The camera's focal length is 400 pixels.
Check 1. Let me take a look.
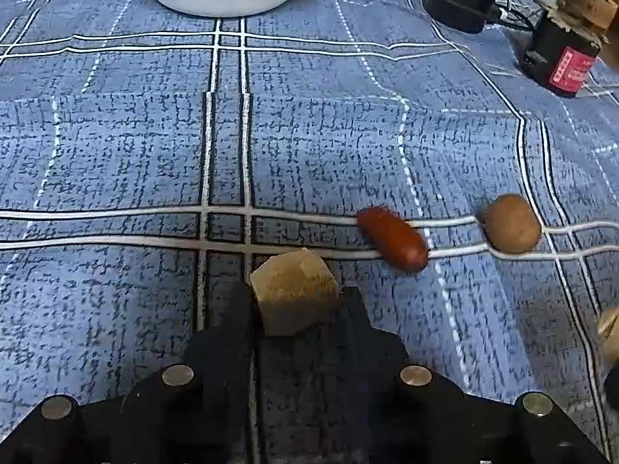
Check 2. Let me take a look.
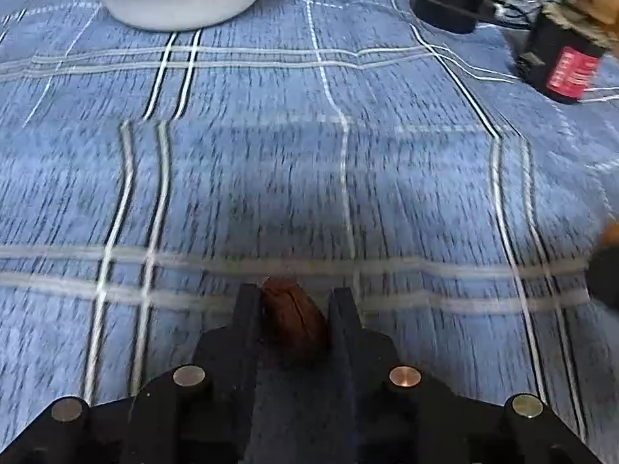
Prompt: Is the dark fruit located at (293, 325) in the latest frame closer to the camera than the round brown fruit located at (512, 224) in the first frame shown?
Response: Yep

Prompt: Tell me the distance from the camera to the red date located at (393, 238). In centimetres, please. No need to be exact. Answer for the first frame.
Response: 14

